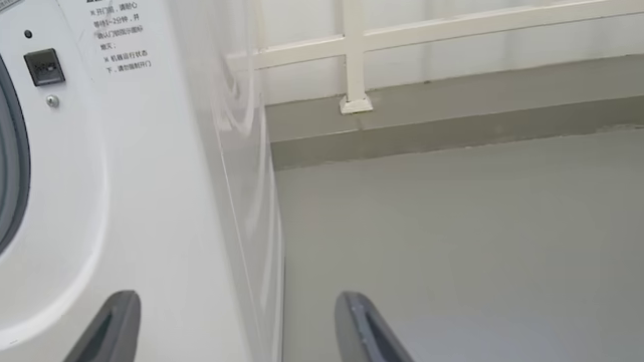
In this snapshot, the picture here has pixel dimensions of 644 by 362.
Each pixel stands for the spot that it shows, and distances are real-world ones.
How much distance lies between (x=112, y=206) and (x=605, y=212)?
830 mm

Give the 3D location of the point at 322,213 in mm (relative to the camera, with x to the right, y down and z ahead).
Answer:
(-2, 64, 974)

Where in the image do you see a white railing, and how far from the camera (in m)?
[483, 16], 1.151 m

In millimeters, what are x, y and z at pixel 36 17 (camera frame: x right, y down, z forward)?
(-170, -100, 282)

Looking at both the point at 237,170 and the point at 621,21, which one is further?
the point at 621,21

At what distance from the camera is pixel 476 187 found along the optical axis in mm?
1015

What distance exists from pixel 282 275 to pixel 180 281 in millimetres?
398

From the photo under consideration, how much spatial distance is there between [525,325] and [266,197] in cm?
37.4

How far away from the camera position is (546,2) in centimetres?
119.3

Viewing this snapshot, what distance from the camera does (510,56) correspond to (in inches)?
51.69

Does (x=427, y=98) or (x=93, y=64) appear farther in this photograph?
(x=427, y=98)

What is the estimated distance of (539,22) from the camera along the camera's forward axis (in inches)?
46.07

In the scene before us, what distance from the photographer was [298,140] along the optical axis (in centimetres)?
112.5

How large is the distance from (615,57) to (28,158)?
1.351 m

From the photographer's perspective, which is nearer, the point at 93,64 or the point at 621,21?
the point at 93,64

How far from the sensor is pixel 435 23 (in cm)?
114.8

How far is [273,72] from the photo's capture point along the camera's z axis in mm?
1235

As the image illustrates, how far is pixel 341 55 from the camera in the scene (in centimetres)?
114.7
